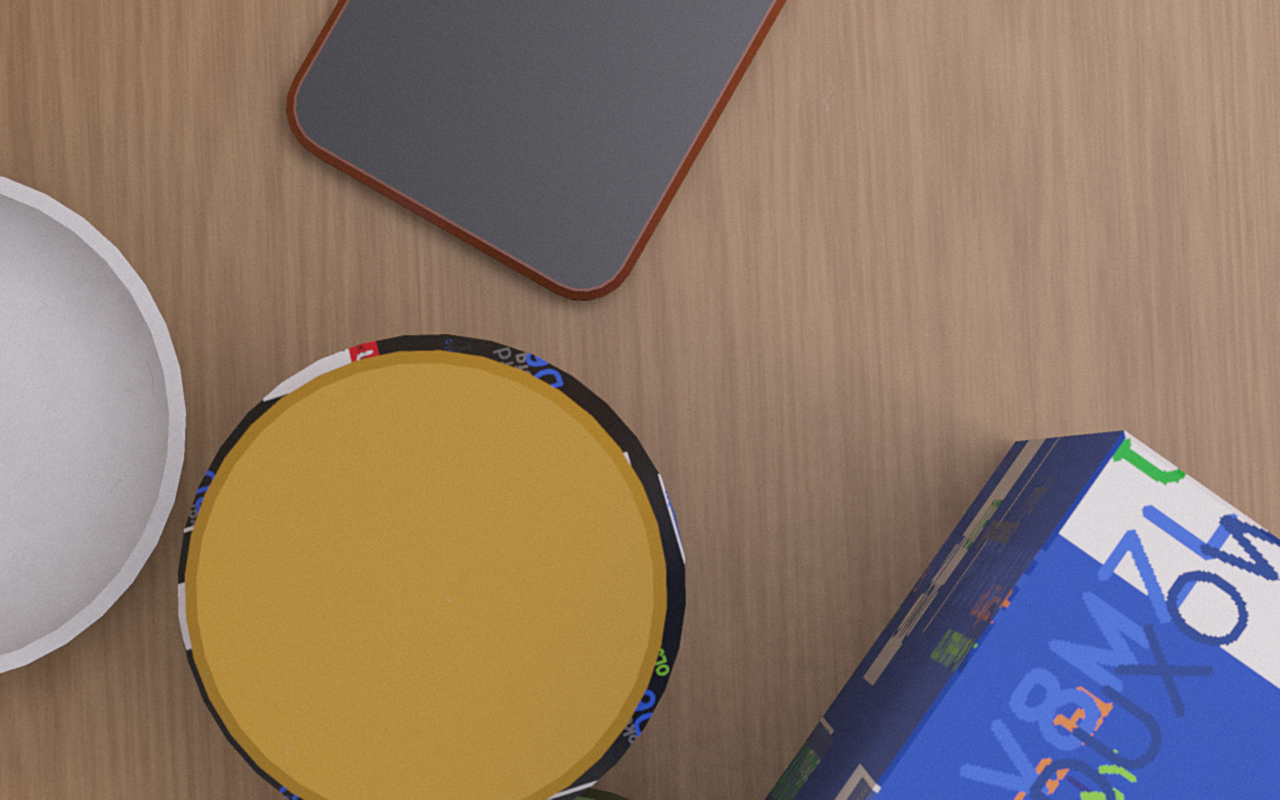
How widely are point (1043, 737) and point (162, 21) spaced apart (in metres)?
0.254

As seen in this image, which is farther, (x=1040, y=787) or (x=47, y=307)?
(x=47, y=307)

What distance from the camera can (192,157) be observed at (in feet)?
2.417

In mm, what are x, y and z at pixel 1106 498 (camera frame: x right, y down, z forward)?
(68, 14, 571)

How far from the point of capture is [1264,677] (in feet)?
1.871

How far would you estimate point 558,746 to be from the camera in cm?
59.9

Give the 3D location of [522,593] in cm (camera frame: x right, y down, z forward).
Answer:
(-1.8, 3.0, 59.9)

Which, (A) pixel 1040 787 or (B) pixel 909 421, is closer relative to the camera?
(A) pixel 1040 787

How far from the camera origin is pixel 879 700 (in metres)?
0.650

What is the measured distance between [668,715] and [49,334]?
0.446ft

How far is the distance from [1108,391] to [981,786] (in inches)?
7.09

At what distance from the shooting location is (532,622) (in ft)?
1.965

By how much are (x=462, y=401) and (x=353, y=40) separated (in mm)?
148

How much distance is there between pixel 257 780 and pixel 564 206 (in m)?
0.122

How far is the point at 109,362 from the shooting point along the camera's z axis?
2.385 ft

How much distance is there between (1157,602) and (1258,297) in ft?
0.583

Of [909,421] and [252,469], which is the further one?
[909,421]

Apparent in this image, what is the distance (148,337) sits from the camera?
71.3 cm

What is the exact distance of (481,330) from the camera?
73.6cm

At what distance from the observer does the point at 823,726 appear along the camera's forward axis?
718 mm

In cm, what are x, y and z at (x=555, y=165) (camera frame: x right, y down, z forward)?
(-1.6, -4.4, 72.9)
